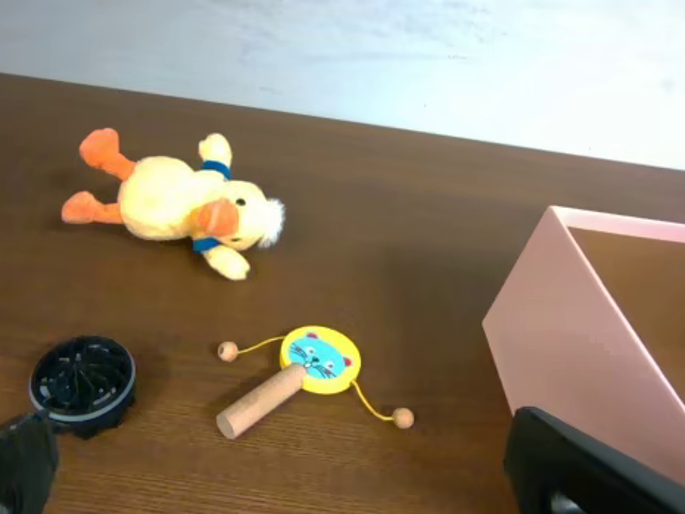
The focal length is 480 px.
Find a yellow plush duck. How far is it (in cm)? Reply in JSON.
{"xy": [173, 202], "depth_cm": 33.5}
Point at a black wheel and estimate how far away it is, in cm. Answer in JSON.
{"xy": [83, 385], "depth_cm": 24.0}
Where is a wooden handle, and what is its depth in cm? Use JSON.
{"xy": [260, 402], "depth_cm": 25.4}
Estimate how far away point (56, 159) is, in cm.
44.5
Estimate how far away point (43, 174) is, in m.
0.423
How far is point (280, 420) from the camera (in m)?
0.264
